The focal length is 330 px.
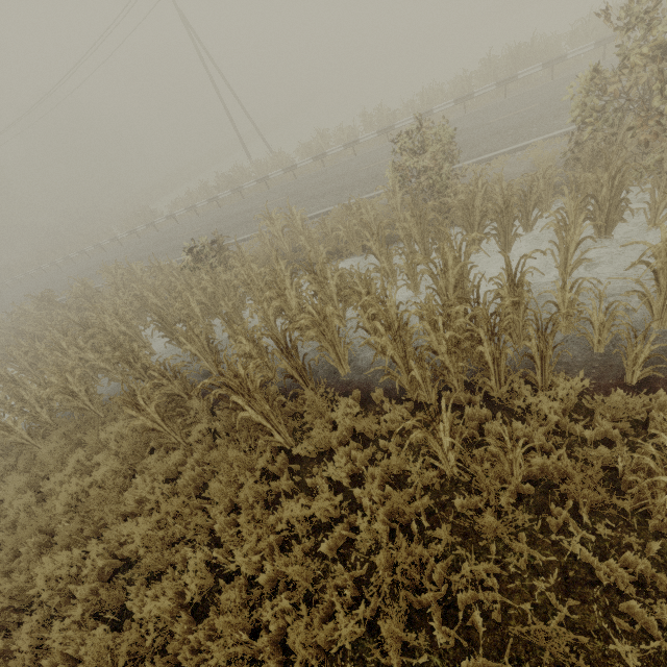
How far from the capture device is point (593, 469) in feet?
12.5

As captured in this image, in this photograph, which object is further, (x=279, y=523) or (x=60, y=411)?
(x=60, y=411)

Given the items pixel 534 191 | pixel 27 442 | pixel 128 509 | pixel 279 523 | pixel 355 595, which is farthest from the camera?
pixel 27 442

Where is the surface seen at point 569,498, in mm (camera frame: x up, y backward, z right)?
(-1933, -3902, 2762)

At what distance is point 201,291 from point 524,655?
9.99 metres

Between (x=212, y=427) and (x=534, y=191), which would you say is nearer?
(x=212, y=427)

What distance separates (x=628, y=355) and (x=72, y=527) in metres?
9.18

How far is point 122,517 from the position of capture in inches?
244

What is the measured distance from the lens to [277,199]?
58.8 ft

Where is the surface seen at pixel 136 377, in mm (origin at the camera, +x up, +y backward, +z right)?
(-1102, -8297, -4913)

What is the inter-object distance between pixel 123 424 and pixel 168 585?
458 centimetres

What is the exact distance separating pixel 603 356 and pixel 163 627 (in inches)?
294

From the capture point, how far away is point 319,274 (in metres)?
7.74

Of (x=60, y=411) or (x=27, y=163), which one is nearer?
(x=60, y=411)

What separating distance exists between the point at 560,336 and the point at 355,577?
4949 mm

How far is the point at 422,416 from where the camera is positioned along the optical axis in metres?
3.71

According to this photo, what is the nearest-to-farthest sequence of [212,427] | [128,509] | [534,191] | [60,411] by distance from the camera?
[128,509] < [212,427] < [534,191] < [60,411]

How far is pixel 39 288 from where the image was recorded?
25.5 meters

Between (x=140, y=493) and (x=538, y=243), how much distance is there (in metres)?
10.0

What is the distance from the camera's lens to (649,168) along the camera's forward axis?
668cm

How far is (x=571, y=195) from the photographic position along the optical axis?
21.8 feet

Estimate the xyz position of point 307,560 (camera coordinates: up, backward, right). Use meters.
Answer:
(-2.79, -4.11, -0.31)

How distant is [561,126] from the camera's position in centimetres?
1116
